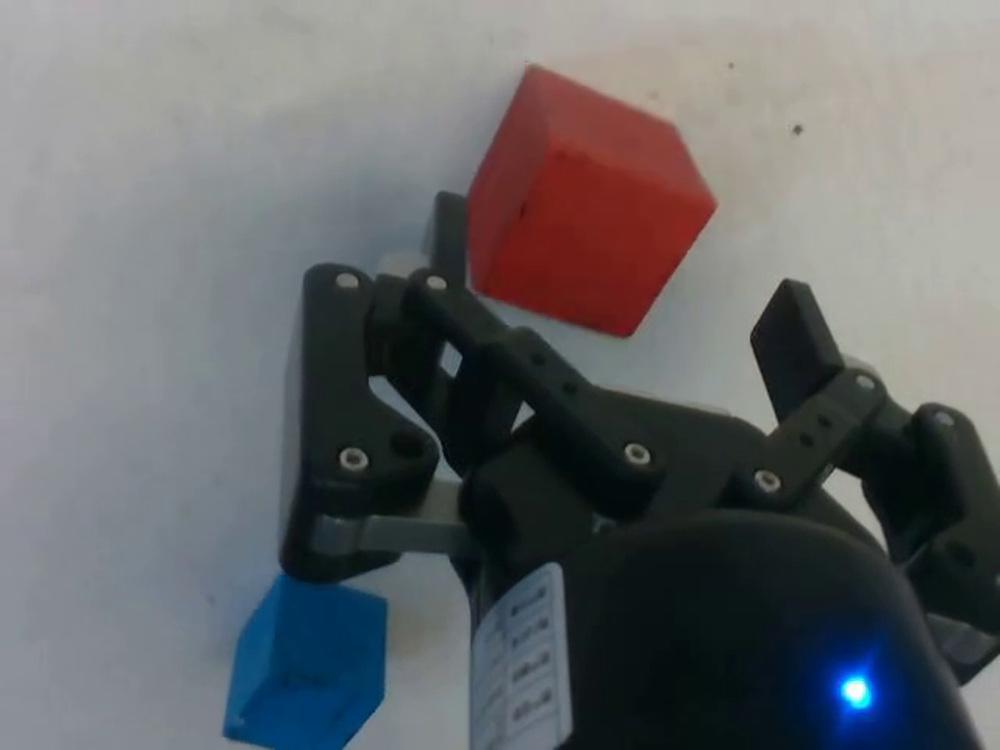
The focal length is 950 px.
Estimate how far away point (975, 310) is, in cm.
34.3
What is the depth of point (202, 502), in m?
0.369
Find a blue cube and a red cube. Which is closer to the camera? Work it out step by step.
Blue cube: at (308, 661), depth ≈ 37.3 cm
Red cube: at (586, 202), depth ≈ 24.2 cm
Compare the depths: 24.2 < 37.3
Answer: red cube
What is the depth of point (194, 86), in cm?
26.7
